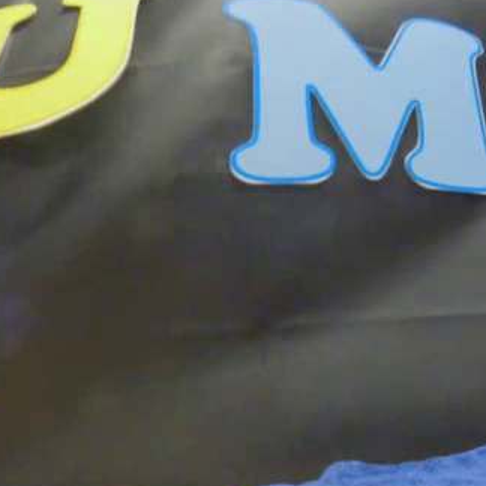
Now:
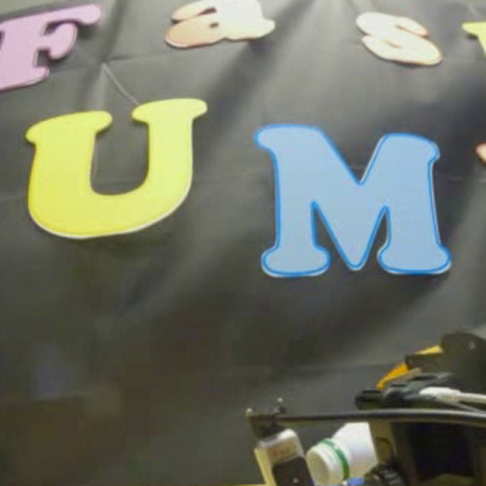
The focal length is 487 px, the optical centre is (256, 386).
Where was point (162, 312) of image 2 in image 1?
[77, 240]
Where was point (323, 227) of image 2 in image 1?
[324, 118]
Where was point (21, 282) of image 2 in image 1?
out of view
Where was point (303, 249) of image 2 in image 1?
[295, 146]
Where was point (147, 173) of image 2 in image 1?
[69, 57]
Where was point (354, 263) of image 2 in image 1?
[371, 169]
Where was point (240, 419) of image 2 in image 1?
[200, 394]
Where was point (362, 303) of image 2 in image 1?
[382, 229]
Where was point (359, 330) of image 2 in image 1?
[378, 269]
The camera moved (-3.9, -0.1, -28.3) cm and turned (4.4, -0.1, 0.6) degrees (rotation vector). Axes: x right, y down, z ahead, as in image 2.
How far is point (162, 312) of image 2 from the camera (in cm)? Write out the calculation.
Same point in image 1: (77, 240)
Lens distortion: too large to triangulate
Depth by eye ≈ 76.0 cm
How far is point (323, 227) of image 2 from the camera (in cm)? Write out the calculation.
Same point in image 1: (324, 118)
Lens distortion: too large to triangulate
Depth by eye ≈ 77.6 cm
